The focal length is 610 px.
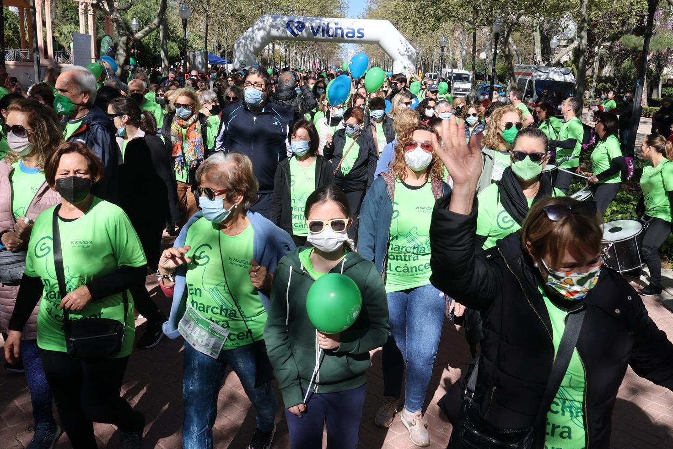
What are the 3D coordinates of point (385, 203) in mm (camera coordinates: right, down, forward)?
(321, -136, 4032)

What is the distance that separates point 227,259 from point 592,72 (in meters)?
51.9

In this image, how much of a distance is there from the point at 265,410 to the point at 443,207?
206 cm

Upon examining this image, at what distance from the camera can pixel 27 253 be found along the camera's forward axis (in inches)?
125

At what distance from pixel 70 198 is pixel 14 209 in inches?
33.0

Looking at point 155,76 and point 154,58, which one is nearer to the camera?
point 155,76

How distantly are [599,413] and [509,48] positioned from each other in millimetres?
31539

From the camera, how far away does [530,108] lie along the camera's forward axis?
1526 centimetres

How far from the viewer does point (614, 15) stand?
1448 inches

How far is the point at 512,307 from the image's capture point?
2086 mm

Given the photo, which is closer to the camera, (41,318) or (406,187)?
(41,318)

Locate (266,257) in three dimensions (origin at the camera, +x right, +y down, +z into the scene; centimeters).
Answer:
(-36, 17, 312)

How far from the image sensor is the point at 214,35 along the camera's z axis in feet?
199

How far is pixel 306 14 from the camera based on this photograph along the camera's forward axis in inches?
2168

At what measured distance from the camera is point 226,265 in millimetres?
3036

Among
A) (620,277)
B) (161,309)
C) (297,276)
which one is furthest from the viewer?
(161,309)

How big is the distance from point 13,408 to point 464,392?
3.38m

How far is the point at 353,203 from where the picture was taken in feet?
22.3

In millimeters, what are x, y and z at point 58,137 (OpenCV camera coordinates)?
(-1757, -548, 3845)

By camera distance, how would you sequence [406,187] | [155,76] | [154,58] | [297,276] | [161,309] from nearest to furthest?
[297,276] < [406,187] < [161,309] < [155,76] < [154,58]

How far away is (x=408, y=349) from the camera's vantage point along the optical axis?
400cm

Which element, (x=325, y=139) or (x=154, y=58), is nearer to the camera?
(x=325, y=139)

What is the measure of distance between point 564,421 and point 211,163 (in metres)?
1.94
